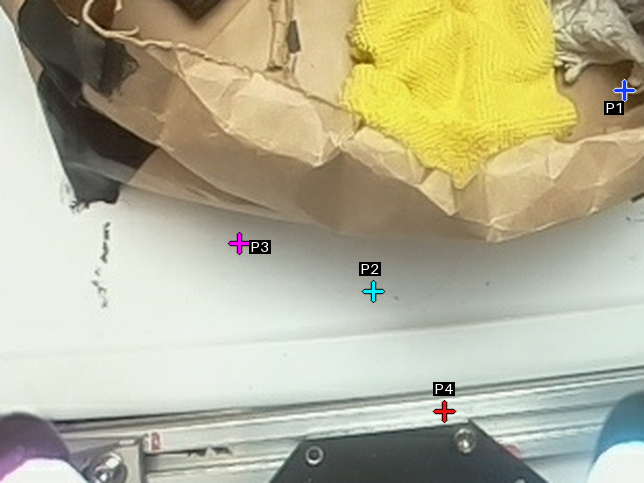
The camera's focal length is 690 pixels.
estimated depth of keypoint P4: 0.29 m
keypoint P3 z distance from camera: 0.29 m
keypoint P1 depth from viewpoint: 0.28 m
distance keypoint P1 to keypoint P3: 0.18 m
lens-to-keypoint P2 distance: 0.29 m
